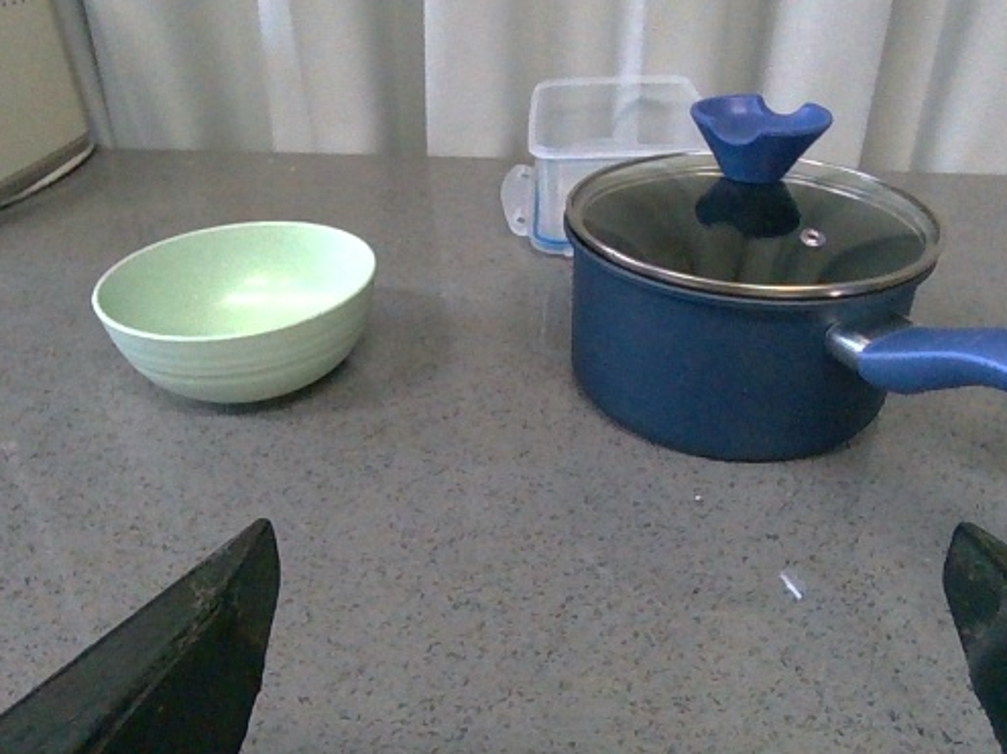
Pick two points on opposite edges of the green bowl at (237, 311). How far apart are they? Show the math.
Physical size ≈ 12.4 cm
Edge pixels: (94, 311), (367, 311)
Size in the image = 367 - 94 = 273 px
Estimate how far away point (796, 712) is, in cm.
25.5
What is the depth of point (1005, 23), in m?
0.658
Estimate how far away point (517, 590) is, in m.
0.299
